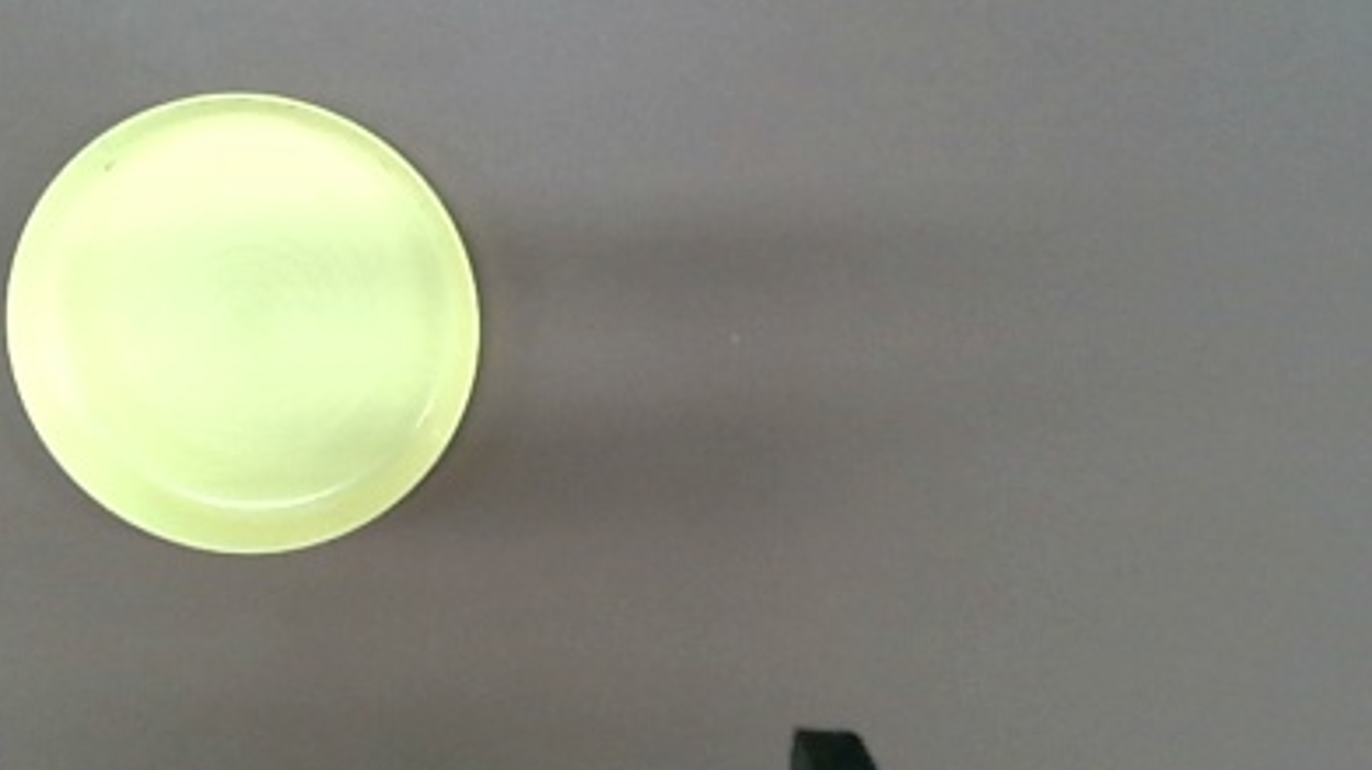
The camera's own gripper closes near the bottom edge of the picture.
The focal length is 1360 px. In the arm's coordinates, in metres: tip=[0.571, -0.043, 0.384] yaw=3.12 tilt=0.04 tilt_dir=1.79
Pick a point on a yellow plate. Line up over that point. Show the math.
Yellow plate: at (246, 320)
Spot straight below the gripper: (447, 272)
Offset right in the picture ≈ -0.081 m
Offset up in the picture ≈ -0.020 m
Picture right, in the arm's axes = (cos(yaw), sin(yaw)) = (cos(3.12), sin(3.12)) = (-1.000, 0.022)
Picture up, in the arm's axes = (-sin(yaw), cos(yaw)) = (-0.022, -1.000)
Move = offset right * picture right + offset up * picture up = -0.081 * (-1.000, 0.022) + (-0.020) * (-0.022, -1.000) = (0.081, 0.018) m
Target = tip + move = (0.571, -0.043) + (0.081, 0.018) = (0.652, -0.025) m
Length of the move = sqrt(0.081^2 + 0.018^2) = 0.083 m
Lined up before moving (within 0.02 m)? 0.083 >= 0.02, so no
